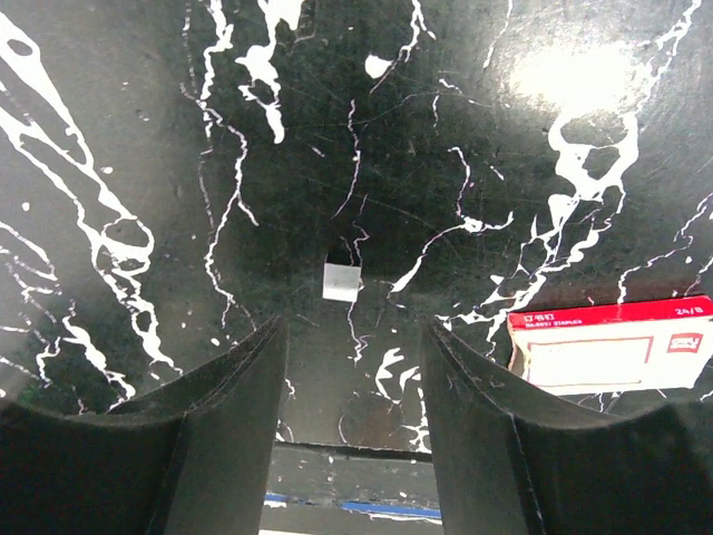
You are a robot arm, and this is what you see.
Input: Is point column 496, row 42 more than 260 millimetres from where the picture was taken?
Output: No
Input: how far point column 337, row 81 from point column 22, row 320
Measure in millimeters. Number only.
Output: 180
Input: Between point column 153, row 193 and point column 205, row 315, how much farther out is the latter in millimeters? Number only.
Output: 37
